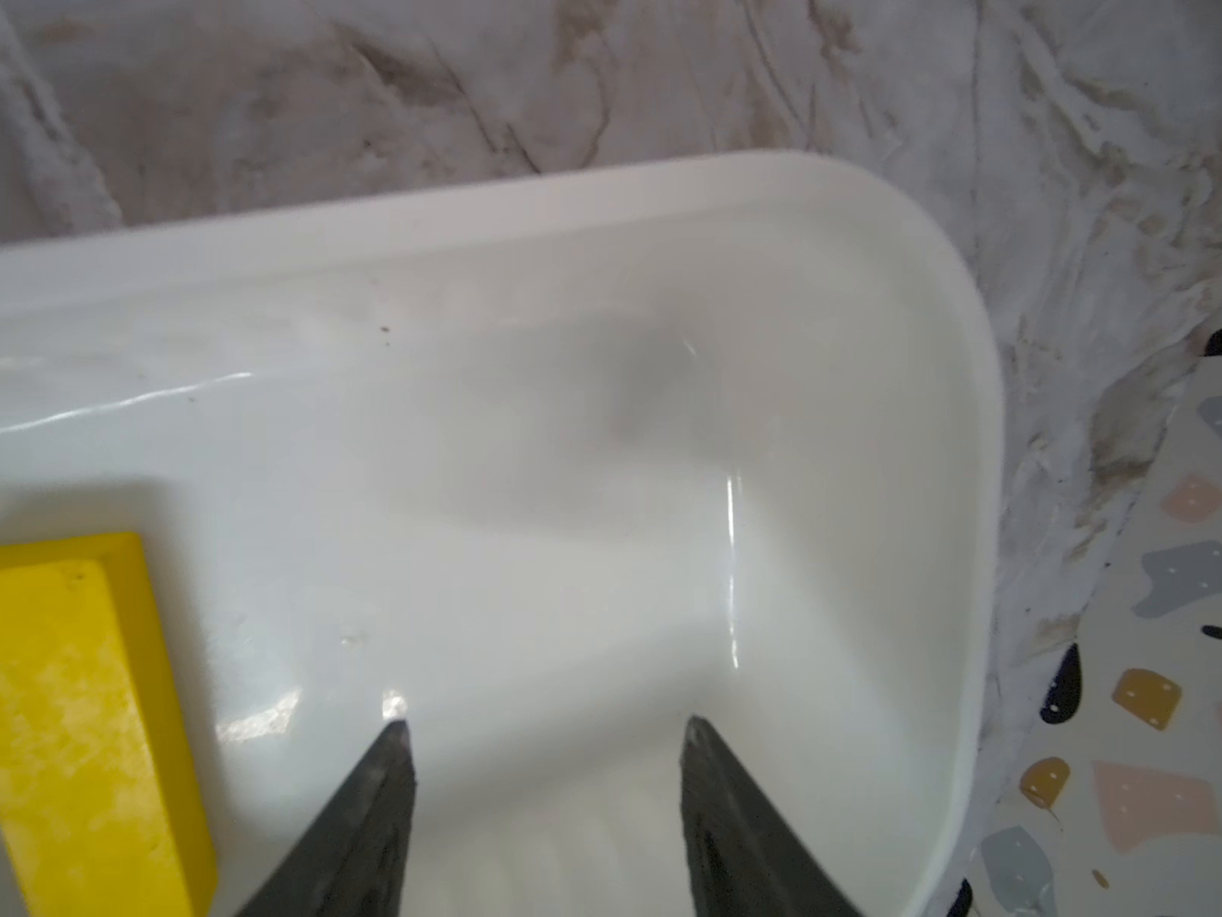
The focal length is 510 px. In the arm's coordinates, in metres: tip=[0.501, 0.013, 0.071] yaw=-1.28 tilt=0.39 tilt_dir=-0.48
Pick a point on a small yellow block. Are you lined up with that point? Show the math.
Small yellow block: at (43, 616)
Spot straight below the gripper: (507, 628)
Offset right in the image: about -0.091 m
Offset up in the image: about 0.022 m
Image right, in the arm's axes = (cos(yaw), sin(yaw)) = (cos(-1.28), sin(-1.28)) = (0.287, -0.958)
Image up, in the arm's axes = (-sin(yaw), cos(yaw)) = (0.958, 0.287)
Move = offset right * image right + offset up * image up = -0.091 * (0.287, -0.958) + 0.022 * (0.958, 0.287) = (-0.005, 0.093) m
Target = tip + move = (0.501, 0.013) + (-0.005, 0.093) = (0.496, 0.106) m
Distance to move = sqrt((-0.005)^2 + 0.093^2) = 0.093 m
Lined up (within 0.02 m)? 0.093 >= 0.02, so no
